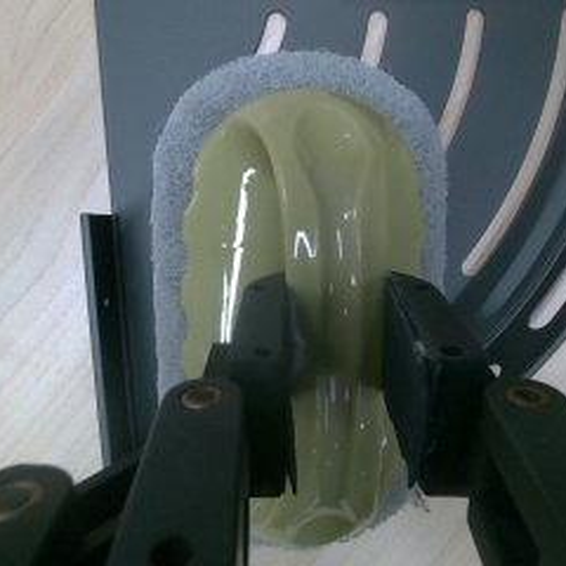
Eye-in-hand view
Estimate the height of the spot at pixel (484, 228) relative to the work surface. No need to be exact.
about 0 centimeters

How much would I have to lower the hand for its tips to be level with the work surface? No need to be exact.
about 10 centimeters

